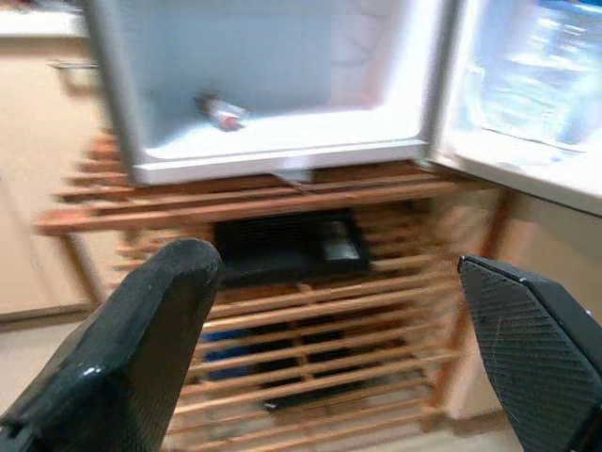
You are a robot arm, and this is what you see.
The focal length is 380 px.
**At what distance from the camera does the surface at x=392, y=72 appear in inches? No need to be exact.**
around 22 in

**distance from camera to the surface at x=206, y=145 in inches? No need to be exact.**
around 19 in

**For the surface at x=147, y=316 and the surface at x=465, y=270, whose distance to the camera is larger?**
the surface at x=465, y=270

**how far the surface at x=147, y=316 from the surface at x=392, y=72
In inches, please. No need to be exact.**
around 23 in

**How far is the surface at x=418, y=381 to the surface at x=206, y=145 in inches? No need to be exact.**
around 25 in

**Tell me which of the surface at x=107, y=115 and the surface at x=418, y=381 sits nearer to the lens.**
the surface at x=107, y=115

